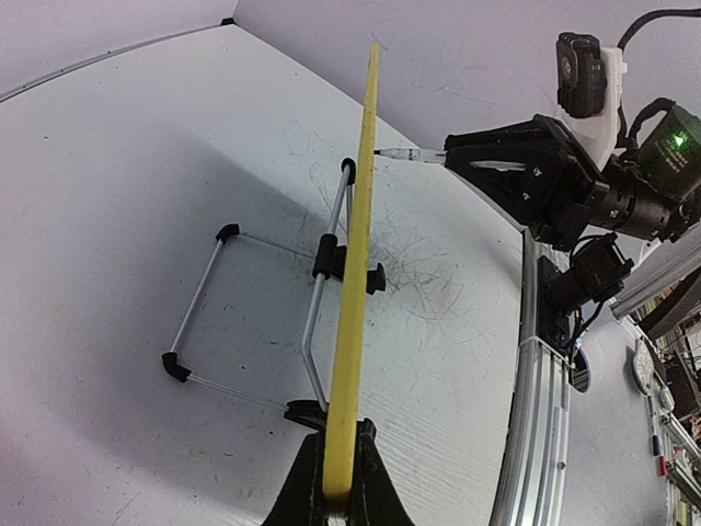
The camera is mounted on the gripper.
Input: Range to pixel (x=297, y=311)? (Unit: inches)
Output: About 13.2 inches
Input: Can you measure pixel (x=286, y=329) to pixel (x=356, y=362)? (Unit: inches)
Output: About 9.8 inches
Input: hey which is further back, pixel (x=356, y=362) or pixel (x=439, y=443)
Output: Pixel (x=439, y=443)
